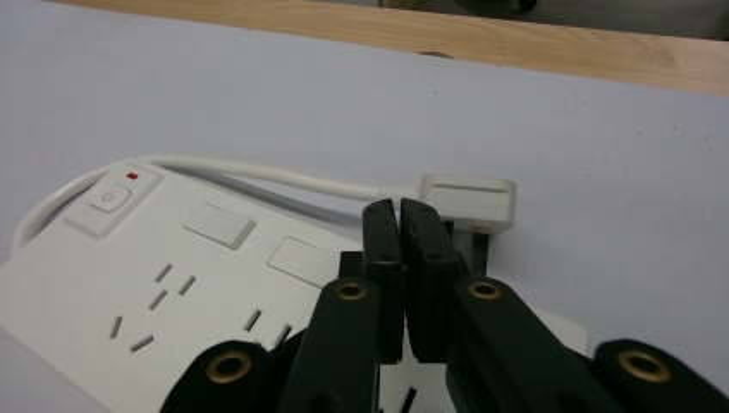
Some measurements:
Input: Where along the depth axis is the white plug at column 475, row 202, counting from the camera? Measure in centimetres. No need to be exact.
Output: Around 14cm.
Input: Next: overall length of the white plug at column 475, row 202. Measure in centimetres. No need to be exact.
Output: 3cm, roughly.
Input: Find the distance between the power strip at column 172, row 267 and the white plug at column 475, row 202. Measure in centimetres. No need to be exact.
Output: Roughly 12cm in a straight line.
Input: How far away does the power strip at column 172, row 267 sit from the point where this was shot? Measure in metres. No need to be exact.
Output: It's 0.14m away.
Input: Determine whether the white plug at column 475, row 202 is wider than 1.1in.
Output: no
